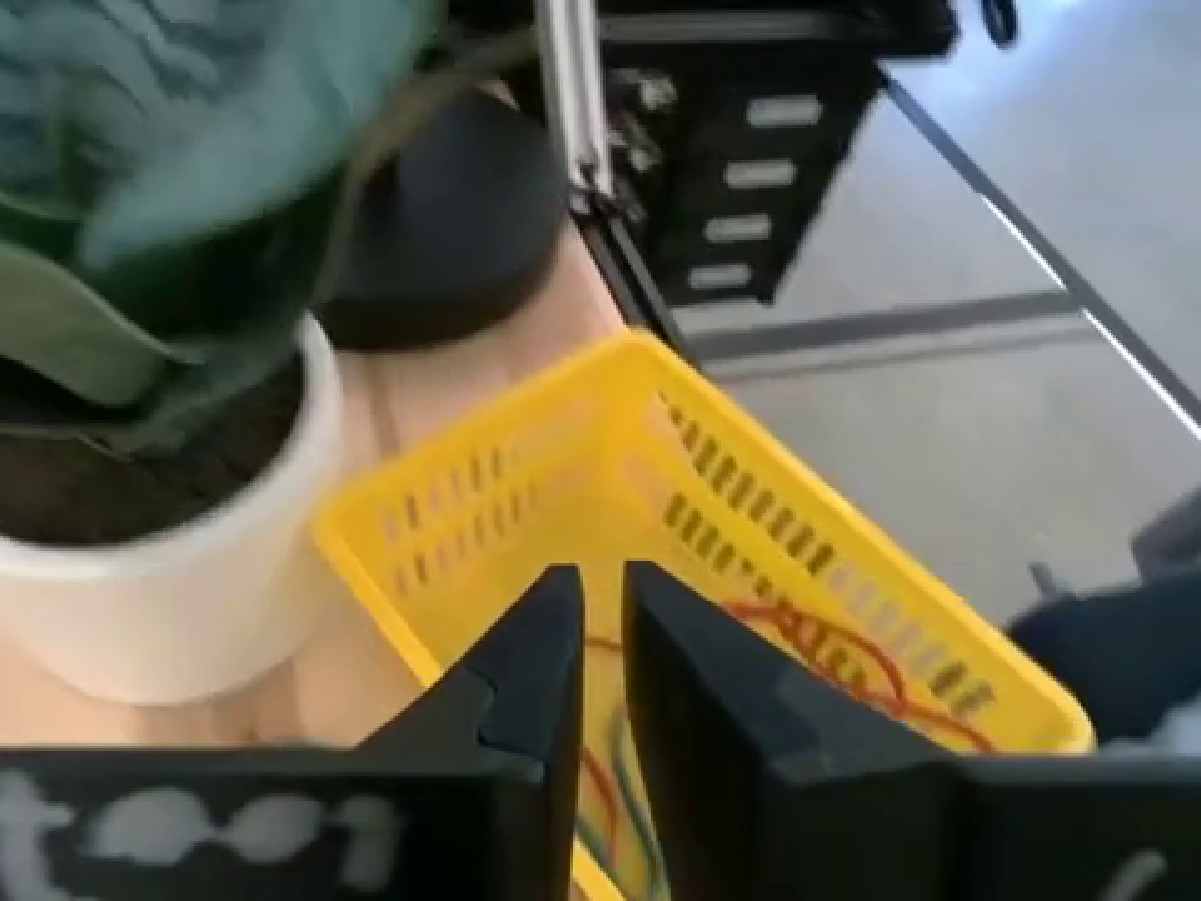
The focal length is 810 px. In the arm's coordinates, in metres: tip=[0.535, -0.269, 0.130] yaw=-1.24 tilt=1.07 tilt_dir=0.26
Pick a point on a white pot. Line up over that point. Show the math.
White pot: at (131, 541)
Going straight down, the gripper lands at: (515, 855)
Offset right in the image ≈ -0.088 m
Offset up in the image ≈ 0.039 m
Image right, in the arm's axes = (cos(yaw), sin(yaw)) = (cos(-1.24), sin(-1.24)) = (0.325, -0.946)
Image up, in the arm's axes = (-sin(yaw), cos(yaw)) = (0.946, 0.325)
Move = offset right × image right + offset up × image up = -0.088 × (0.325, -0.946) + 0.039 × (0.946, 0.325) = (0.008, 0.096) m
Target = tip + move = (0.535, -0.269) + (0.008, 0.096) = (0.543, -0.173) m
Distance to move = √(0.008² + 0.096²) = 0.096 m
Lined up before the move (within 0.02 m)? 0.096 ≥ 0.02, so no
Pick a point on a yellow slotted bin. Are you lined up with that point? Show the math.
Yellow slotted bin: at (734, 511)
Going straight down, the gripper lands at: (515, 855)
Offset right in the image ≈ 0.057 m
Offset up in the image ≈ 0.084 m
Image right, in the arm's axes = (cos(yaw), sin(yaw)) = (cos(-1.24), sin(-1.24)) = (0.325, -0.946)
Image up, in the arm's axes = (-sin(yaw), cos(yaw)) = (0.946, 0.325)
Move = offset right × image right + offset up × image up = 0.057 × (0.325, -0.946) + 0.084 × (0.946, 0.325) = (0.098, -0.027) m
Target = tip + move = (0.535, -0.269) + (0.098, -0.027) = (0.633, -0.296) m
Distance to move = √(0.098² + (-0.027)²) = 0.102 m
Lined up (within 0.02 m)? 0.102 ≥ 0.02, so no
